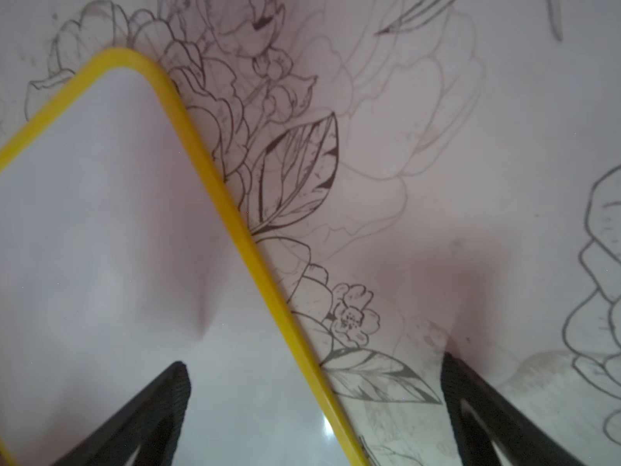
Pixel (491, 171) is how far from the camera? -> It's roughly 79 mm from the lens.
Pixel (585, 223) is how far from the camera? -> It's roughly 77 mm from the lens.
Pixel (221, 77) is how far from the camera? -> It's roughly 91 mm from the lens.
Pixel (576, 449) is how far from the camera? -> It's roughly 92 mm from the lens.
